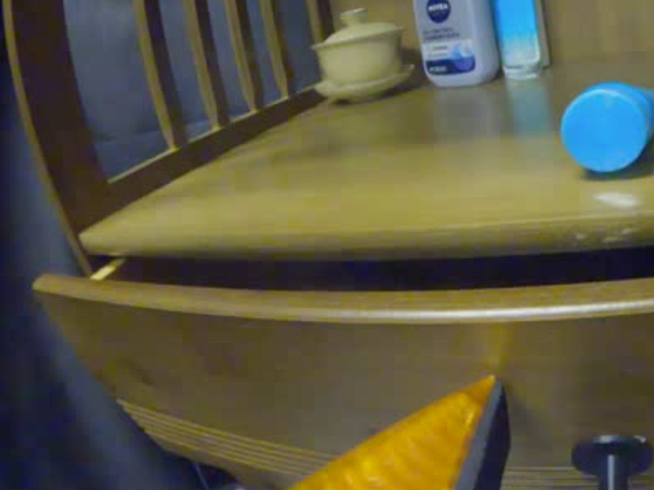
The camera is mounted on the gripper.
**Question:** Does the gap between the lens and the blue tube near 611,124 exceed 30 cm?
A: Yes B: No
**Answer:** B

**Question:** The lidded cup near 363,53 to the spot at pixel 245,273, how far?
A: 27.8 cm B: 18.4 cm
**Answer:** A

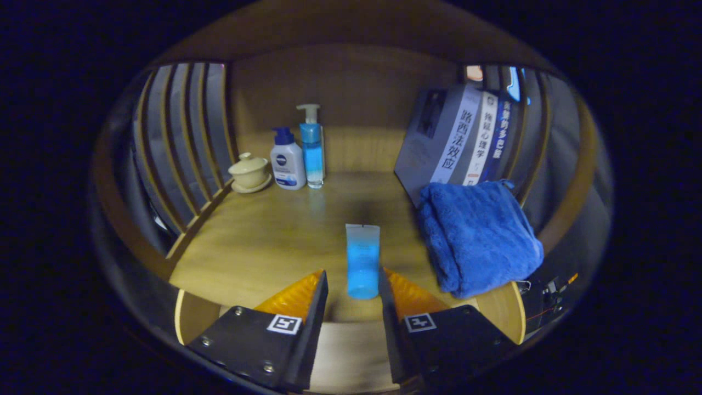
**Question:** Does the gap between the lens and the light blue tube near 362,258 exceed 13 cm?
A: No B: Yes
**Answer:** B

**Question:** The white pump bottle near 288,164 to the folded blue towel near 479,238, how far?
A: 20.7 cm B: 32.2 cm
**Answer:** B

